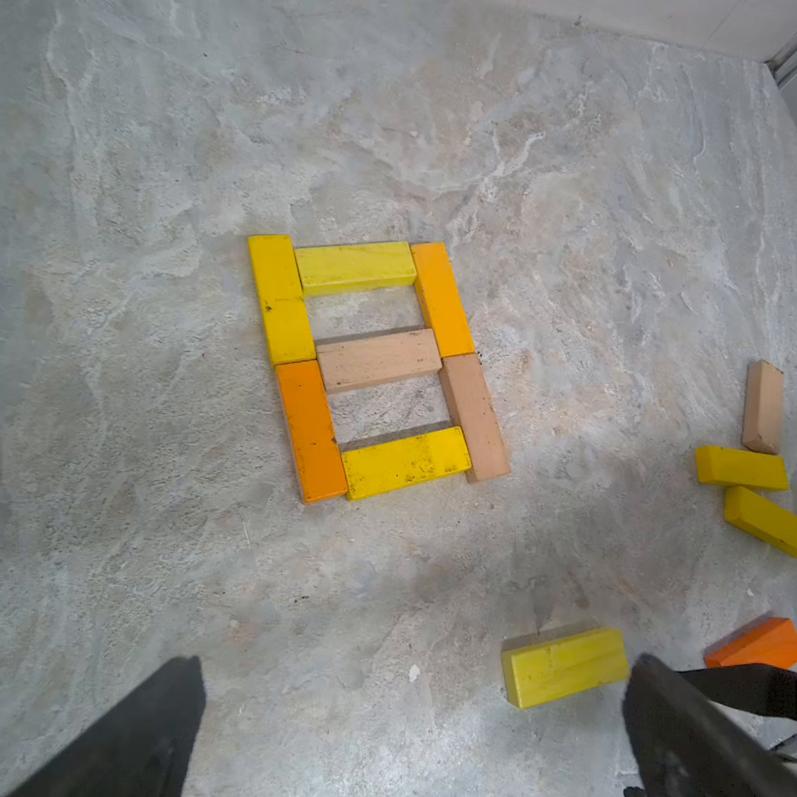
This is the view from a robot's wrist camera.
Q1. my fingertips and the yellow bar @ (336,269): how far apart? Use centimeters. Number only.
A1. 27.6

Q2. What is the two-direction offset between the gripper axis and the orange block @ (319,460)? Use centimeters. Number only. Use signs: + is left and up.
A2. 5.9, -6.2

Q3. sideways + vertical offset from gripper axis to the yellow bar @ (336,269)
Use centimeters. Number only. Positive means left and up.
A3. 5.5, 3.2

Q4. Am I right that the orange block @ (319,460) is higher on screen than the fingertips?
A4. yes

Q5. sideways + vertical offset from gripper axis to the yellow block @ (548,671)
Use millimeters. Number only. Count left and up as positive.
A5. -88, -180

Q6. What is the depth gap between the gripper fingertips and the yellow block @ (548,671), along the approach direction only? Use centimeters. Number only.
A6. 12.6

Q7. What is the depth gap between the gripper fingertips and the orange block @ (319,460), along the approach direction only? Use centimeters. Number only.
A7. 17.7

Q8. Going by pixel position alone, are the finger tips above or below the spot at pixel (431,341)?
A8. below

